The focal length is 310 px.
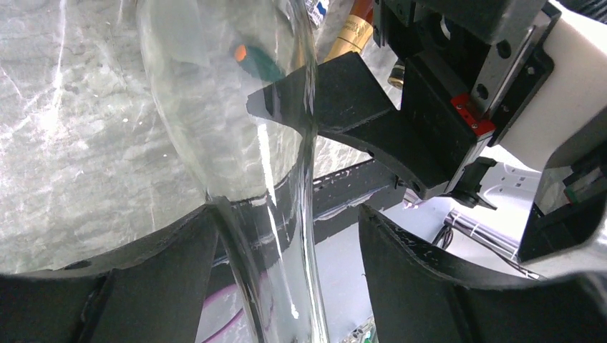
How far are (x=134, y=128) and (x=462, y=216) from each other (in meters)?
0.87

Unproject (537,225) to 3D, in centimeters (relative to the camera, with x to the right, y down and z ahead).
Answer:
(7.3, 1.6, 9.5)

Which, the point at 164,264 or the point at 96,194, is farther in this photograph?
the point at 96,194

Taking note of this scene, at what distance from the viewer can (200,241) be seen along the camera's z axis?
0.12 meters

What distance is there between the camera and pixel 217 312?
401mm

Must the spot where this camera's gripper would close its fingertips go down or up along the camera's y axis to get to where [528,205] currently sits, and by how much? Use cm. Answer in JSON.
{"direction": "down", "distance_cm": 2.8}

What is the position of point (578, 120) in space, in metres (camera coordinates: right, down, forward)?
(0.078, -0.015, 0.086)

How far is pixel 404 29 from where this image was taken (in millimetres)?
148

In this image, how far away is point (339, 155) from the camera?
0.43 metres

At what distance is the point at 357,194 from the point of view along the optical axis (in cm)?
50.7

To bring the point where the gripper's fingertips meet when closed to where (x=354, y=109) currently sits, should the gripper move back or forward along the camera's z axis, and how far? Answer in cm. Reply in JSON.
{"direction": "forward", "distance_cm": 2.4}

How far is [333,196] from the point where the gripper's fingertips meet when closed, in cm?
31.9

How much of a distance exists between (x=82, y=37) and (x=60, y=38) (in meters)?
0.01

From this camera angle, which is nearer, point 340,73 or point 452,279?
point 452,279

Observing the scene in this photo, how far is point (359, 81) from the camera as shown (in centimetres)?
18.1

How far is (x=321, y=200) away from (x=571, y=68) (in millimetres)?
376

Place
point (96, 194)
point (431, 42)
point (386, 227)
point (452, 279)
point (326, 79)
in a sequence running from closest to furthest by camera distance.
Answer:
point (452, 279) → point (386, 227) → point (431, 42) → point (326, 79) → point (96, 194)

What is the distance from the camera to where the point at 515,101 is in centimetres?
10.1

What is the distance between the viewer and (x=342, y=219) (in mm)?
505

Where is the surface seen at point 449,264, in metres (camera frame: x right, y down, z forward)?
(0.037, 0.023, 0.077)

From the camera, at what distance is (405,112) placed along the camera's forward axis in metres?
0.16

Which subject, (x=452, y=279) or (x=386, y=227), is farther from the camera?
(x=386, y=227)

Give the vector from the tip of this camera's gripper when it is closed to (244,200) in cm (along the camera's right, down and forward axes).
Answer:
(-1.7, -0.7, -2.8)

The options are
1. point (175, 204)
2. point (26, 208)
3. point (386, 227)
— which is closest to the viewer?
point (386, 227)

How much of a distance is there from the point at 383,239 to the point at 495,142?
2.50 inches

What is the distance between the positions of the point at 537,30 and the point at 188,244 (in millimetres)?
120

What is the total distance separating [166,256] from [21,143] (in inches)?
7.56
